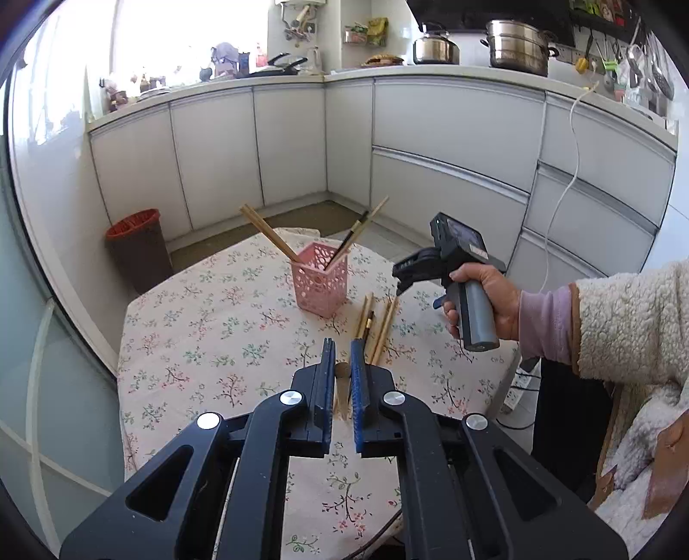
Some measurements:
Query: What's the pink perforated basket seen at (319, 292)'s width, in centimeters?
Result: Around 9 cm, I'd say.
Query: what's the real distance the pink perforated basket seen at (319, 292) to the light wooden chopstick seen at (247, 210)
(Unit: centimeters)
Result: About 17 cm.
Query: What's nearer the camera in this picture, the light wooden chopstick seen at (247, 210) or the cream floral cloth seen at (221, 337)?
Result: It's the light wooden chopstick.
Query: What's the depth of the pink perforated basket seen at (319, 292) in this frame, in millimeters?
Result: The camera is 418 mm from the pink perforated basket seen at (319, 292).
